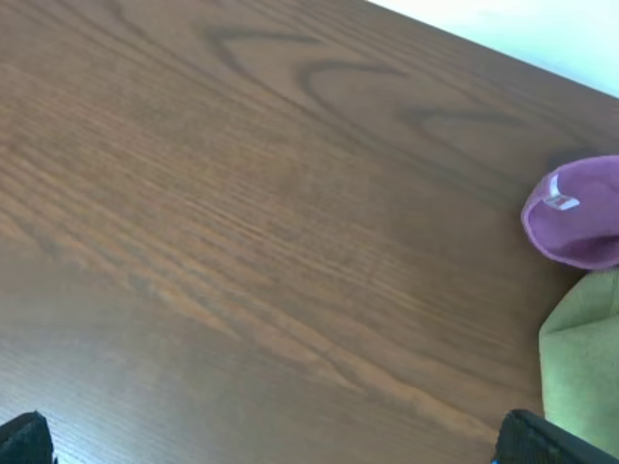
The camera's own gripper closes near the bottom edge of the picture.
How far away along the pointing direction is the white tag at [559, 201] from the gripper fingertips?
~32.4cm

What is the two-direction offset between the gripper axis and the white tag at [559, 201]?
24.2cm right / 4.6cm down

